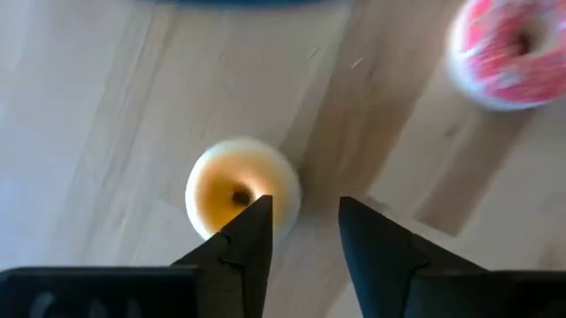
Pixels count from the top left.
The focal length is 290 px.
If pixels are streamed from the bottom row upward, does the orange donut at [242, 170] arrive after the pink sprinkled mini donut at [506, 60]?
no
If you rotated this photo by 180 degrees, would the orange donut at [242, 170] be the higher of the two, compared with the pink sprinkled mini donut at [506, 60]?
yes
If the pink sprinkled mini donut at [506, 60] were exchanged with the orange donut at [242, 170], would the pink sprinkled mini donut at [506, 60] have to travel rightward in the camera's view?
no
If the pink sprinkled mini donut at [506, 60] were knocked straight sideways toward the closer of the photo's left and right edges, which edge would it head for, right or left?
right
